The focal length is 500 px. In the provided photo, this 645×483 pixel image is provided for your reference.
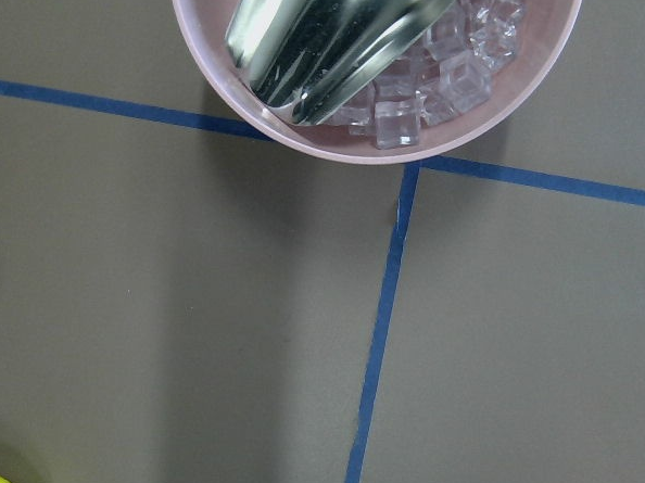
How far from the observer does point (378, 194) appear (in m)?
0.343

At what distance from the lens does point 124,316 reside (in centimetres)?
35.9

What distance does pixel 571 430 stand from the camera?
0.347 meters

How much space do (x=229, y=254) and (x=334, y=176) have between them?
0.300 ft

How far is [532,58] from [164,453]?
351 millimetres

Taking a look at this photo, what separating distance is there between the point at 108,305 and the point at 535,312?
30.0 cm

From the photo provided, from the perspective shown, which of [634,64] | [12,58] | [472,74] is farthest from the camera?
[12,58]

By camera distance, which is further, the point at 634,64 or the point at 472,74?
the point at 634,64

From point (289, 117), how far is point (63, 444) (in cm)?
29.1

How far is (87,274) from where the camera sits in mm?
359

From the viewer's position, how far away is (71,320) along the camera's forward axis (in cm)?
36.2

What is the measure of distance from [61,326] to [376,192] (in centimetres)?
24.5

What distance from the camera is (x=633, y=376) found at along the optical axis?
1.124 ft

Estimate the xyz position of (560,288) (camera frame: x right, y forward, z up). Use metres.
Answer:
(0.162, 0.341, -0.032)

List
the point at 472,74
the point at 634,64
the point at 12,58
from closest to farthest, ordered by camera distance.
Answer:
1. the point at 472,74
2. the point at 634,64
3. the point at 12,58

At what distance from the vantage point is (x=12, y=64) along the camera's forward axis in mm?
352

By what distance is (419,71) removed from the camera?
291 millimetres

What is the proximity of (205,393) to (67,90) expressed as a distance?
234 millimetres

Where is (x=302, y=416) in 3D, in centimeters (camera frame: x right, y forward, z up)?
(-1.4, 35.7, -12.5)

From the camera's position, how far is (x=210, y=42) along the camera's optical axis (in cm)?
26.4

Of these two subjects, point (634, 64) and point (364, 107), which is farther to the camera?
point (634, 64)

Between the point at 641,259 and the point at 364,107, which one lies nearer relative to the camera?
the point at 364,107

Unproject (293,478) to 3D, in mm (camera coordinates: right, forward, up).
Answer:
(-21, 360, -170)
